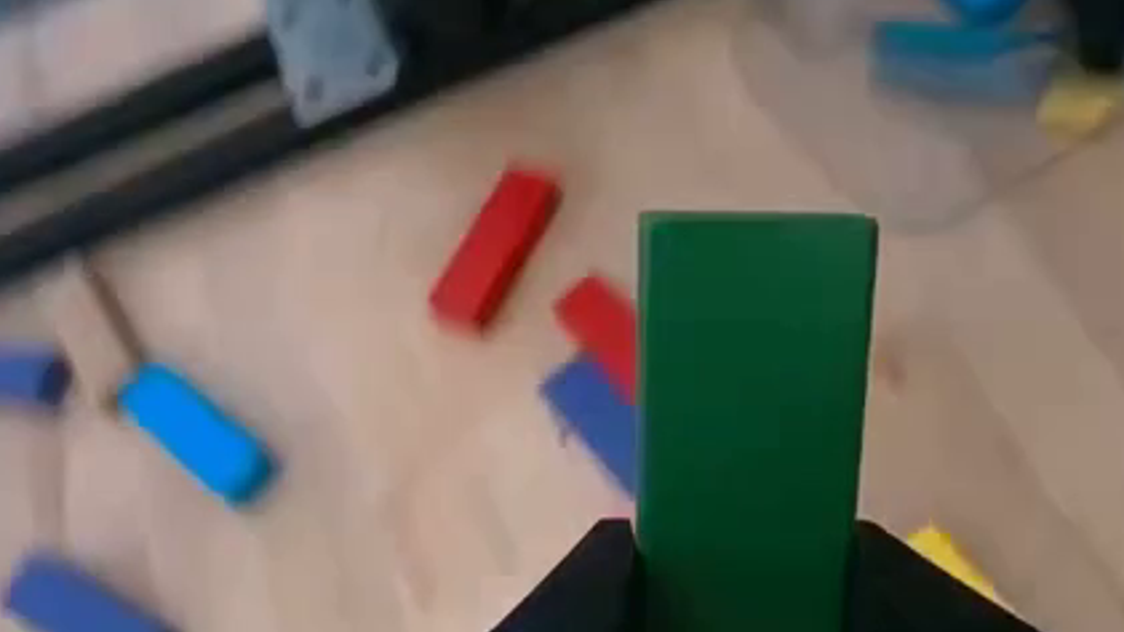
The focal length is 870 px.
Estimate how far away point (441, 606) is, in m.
0.328
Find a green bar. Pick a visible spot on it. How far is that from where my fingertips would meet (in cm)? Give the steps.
Where the fingertips would meet: pixel (738, 575), depth: about 11.0 cm
Green bar: pixel (754, 281), depth: about 8.9 cm
Ahead = object depth - fingertip depth = 8.9 - 11.0 = -2.1 cm
Right of the fingertips: about 0.0 cm
Down from the fingertips: about -3.4 cm
Straight-line distance = sqrt(ahead^2 + right^2 + down^2) = sqrt((-2.1)^2 + 0.0^2 + (-3.4)^2) = 4.0 cm
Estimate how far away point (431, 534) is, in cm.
34.0
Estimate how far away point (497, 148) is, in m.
0.404
